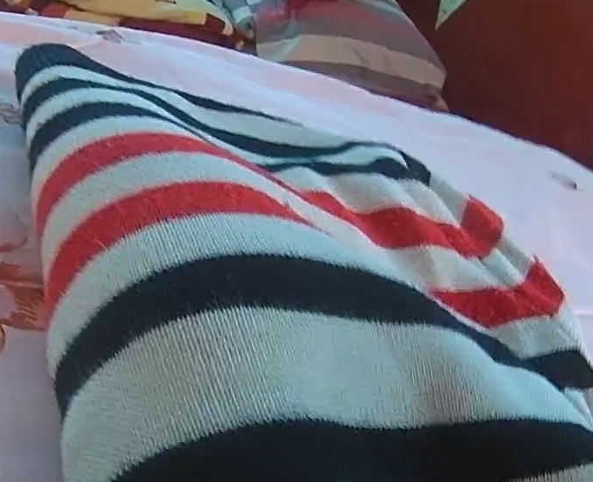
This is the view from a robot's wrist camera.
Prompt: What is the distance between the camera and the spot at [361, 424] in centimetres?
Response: 13.1

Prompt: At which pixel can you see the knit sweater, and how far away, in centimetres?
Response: [281, 340], 13.7 cm

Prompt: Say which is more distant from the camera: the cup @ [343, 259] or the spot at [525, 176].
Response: Can't see any cup

